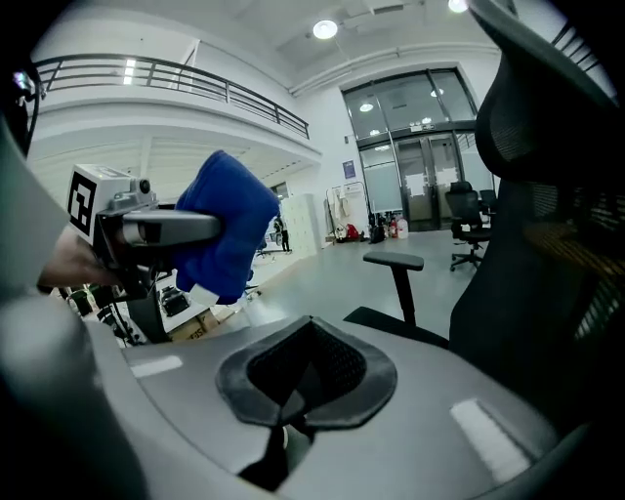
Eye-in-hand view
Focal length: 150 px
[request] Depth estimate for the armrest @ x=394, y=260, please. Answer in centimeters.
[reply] 50
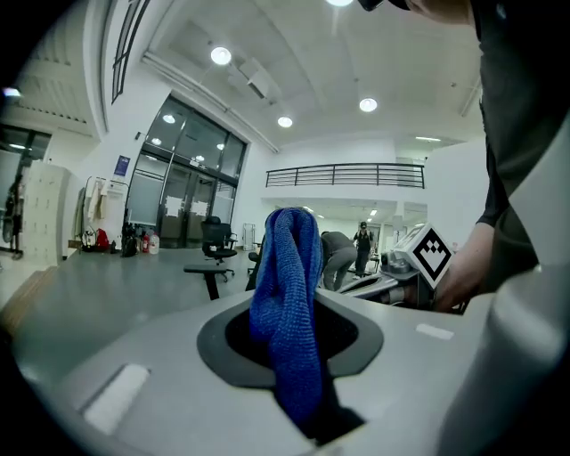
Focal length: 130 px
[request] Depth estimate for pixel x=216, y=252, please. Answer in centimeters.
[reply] 226
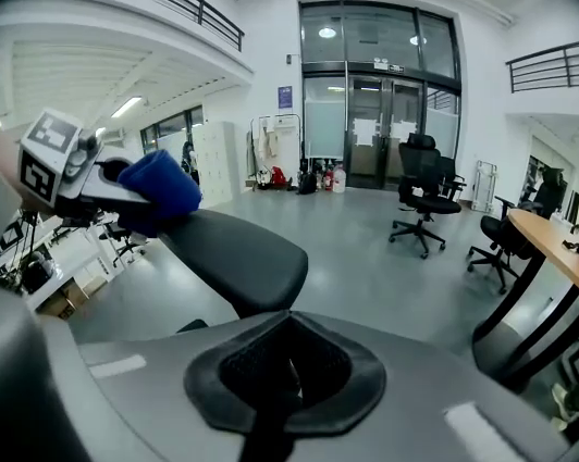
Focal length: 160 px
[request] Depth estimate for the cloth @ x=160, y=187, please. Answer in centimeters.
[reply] 17
